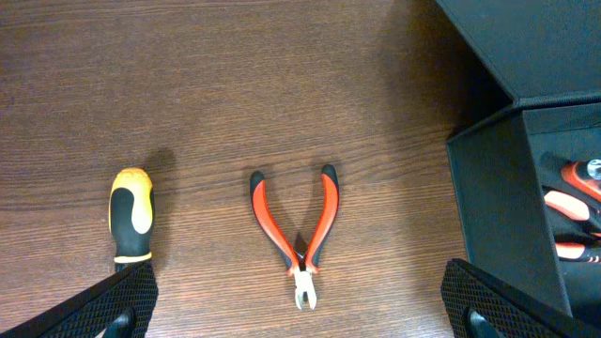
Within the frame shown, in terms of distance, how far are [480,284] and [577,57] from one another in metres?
0.205

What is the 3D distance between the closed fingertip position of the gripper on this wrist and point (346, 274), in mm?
155

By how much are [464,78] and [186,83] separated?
24.0 cm

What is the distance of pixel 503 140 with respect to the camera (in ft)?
0.618

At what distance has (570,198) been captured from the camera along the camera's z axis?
232mm

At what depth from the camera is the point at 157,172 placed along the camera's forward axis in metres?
0.245

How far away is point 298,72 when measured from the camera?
0.261m

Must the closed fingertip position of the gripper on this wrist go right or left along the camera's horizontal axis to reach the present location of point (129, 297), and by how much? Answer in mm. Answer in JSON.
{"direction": "left", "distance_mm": 45}

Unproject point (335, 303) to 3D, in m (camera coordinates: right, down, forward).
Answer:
(0.026, 0.103, 0.234)

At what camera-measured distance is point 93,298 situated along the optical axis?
0.069m

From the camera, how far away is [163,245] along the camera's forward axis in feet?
0.776

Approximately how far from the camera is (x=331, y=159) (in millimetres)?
251

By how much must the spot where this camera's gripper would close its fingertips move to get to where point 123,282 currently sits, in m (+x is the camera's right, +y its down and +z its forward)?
(-0.046, -0.004, -0.016)

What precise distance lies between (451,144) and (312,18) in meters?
0.161

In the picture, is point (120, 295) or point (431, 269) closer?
point (120, 295)

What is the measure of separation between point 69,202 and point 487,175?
313 mm

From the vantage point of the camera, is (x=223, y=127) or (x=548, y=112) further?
(x=223, y=127)

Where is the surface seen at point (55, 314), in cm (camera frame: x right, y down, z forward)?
(-5.0, 3.0, 6.2)

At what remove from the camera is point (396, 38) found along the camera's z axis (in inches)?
10.59

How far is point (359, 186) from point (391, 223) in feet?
0.129

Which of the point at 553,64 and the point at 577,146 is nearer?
the point at 553,64

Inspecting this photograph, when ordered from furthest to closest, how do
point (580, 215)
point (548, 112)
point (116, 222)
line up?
point (580, 215)
point (116, 222)
point (548, 112)

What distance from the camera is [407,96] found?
26.1 cm

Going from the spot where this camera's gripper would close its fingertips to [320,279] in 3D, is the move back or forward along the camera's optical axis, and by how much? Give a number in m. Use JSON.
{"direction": "forward", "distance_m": 0.141}

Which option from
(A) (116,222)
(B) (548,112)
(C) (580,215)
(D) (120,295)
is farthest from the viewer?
(C) (580,215)

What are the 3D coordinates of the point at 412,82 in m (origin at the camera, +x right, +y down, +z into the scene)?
(0.096, -0.076, 0.263)

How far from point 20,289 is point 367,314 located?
26.4 centimetres
